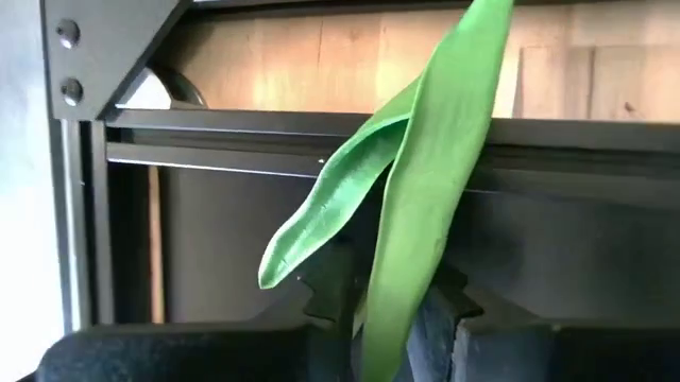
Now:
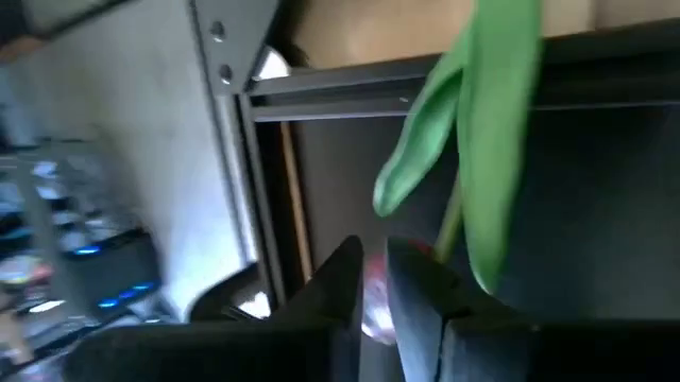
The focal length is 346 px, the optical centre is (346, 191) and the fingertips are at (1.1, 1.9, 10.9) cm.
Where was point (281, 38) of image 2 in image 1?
[164, 62]
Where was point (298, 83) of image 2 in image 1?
[179, 120]
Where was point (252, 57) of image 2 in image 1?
[120, 78]
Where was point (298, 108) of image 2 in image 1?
[174, 152]
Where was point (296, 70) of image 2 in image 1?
[181, 105]
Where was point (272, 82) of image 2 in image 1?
[143, 113]
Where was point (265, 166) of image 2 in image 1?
[114, 221]
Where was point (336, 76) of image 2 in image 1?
[233, 120]
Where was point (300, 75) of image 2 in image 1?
[184, 112]
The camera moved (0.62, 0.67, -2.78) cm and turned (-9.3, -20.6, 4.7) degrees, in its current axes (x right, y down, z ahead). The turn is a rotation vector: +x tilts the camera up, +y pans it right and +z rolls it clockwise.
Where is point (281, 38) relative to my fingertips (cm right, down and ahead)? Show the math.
Match in image 1: (164, 62)
Lens distortion: small
With the camera's turn undone = (164, 62) rotated by (9.3, 20.6, -4.7) degrees = (285, 23)
Shift in y = 23 - 38 = -15 px
Pixels from centre = 23 - 191 = -168 px
Depth = (focal length * move down - pixels from centre * move ahead) / shift = (346 * 0.67 - (-168) * (-2.78)) / (-15) = (231.82 - 467.04) / (-15) = -235.22 / (-15) = 15.7 cm
Right of the camera = (x - centre x) * depth / focal length = (281 - 346) * 15.7 / 346 = -2.9 cm
Down from the camera = (y - centre y) * depth / focal length = (38 - 191) * 15.7 / 346 = -6.9 cm
Offset = (right, down, depth) - fingertips = (-2.9, -6.9, 15.7) - (1.1, 1.9, 10.9) = (-4.0, -8.8, 4.8) cm
If I closed now, would that point be between the fingertips? no
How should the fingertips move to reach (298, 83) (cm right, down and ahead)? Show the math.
Match in image 1: (179, 120)
Lens distortion: small
With the camera's turn undone = (179, 120) rotated by (9.3, 20.6, -4.7) degrees = (304, 77)
Shift in x = 304 - 298 = 6 px, too small to triangulate
Depth by eye ≈ 15.5 cm
Right of the camera = (x - centre x) * depth / focal length = (298 - 346) * 15.5 / 346 = -2.2 cm
Down from the camera = (y - centre y) * depth / focal length = (83 - 191) * 15.5 / 346 = -4.8 cm
Offset = (right, down, depth) - fingertips = (-2.2, -4.8, 15.5) - (1.1, 1.9, 10.9) = (-3.3, -6.7, 4.6) cm
If I closed now, would that point be between the fingertips? no
